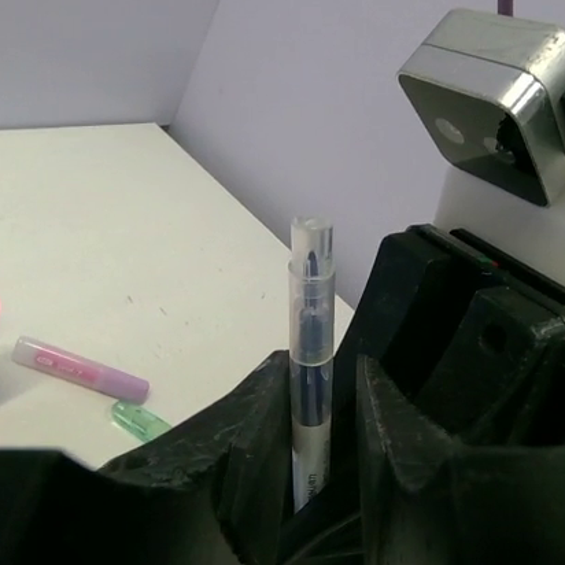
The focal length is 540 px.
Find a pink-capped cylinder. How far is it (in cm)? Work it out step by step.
Location: (32, 353)
Edge pixels: (14, 347), (147, 393)
Apparent size = sqrt((147 - 14)**2 + (393 - 347)**2) = 141 px
Real size ~ 11.8 cm
Depth = focal length * real size / apparent size = 540 * 11.8 / 141 = 45.2 cm
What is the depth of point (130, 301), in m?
0.58
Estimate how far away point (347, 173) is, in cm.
77.6
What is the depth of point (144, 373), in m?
0.53
